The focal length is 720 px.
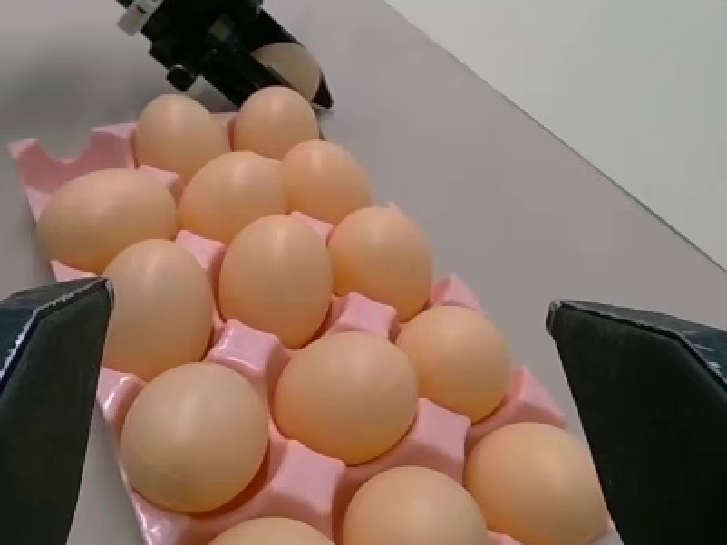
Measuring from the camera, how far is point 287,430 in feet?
0.70

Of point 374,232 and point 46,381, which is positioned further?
point 374,232

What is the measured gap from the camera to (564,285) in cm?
34.8

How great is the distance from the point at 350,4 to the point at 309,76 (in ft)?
0.62

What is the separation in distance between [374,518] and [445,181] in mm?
232

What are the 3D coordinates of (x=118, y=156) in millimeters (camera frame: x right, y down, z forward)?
(-103, -49, 292)

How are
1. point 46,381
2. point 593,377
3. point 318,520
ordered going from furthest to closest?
point 318,520, point 593,377, point 46,381

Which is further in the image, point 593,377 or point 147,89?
point 147,89

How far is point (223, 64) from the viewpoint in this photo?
0.35 metres

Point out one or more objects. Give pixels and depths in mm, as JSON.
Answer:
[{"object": "loose egg", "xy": [289, 71], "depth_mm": 372}, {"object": "pink carton", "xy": [58, 163], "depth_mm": 291}]

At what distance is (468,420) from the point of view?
0.759ft

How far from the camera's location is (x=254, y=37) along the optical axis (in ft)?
1.18

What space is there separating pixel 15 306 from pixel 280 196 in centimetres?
21.3

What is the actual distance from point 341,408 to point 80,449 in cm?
12.9

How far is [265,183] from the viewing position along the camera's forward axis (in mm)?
275

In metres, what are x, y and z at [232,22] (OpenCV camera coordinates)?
(-0.064, -0.123, 0.346)

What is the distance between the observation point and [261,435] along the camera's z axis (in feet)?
0.64

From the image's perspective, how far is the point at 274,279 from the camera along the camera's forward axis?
23.7 centimetres
